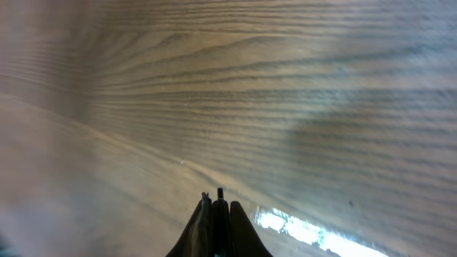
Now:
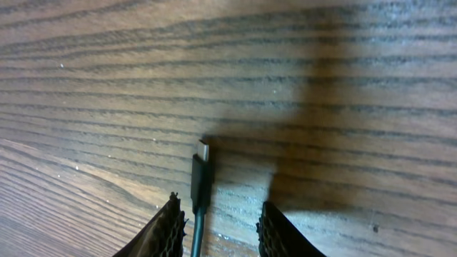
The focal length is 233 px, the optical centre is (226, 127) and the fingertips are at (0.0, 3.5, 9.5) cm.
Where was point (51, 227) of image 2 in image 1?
[157, 201]
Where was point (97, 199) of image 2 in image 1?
[190, 183]
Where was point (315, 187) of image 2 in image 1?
[319, 178]
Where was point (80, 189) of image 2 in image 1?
[181, 176]
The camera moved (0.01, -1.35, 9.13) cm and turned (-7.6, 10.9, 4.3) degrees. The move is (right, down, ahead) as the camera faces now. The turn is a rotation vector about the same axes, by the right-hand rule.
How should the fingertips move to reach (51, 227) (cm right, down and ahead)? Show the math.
Match in image 1: (157, 201)
Lens distortion: small
Corrected for the turn = (157, 201) rotated by (7.6, -10.9, -4.3) degrees = (114, 179)
Shift in x = 114 - 51 = 63 px
Pixels from centre = 114 - 226 = -112 px
Depth = (focal length · move right - pixels from centre · move ahead) / shift = (233 · 0.01 - (-112) · 9.13) / 63 = (2.33 - (-1022.56)) / 63 = 1024.89 / 63 = 16.3 cm
Right of the camera ≈ -12.5 cm
Down from the camera ≈ 7.0 cm
Offset = (right, down, depth) - fingertips = (-12.5, 7.0, 16.3) - (0.0, 3.5, 9.5) = (-12.5, 3.5, 6.8) cm
Is that point where the fingertips would close? no
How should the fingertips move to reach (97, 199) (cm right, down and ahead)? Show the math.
Match in image 1: (190, 183)
Lens distortion: small
Corrected for the turn = (190, 183) rotated by (7.6, -10.9, -4.3) degrees = (147, 157)
Shift in x = 147 - 97 = 50 px
Pixels from centre = 147 - 226 = -79 px
Depth = (focal length · move right - pixels from centre · move ahead) / shift = (233 · 0.01 - (-79) · 9.13) / 50 = (2.33 - (-721.27)) / 50 = 723.6 / 50 = 14.5 cm
Right of the camera = (x - centre x) · depth / focal length = (97 - 226) · 14.5 / 233 = -8.0 cm
Down from the camera = (y - centre y) · depth / focal length = (199 - 127) · 14.5 / 233 = 4.5 cm
Offset = (right, down, depth) - fingertips = (-8.0, 4.5, 14.5) - (0.0, 3.5, 9.5) = (-8.0, 1.0, 5.0) cm
Is that point where the fingertips would close? no
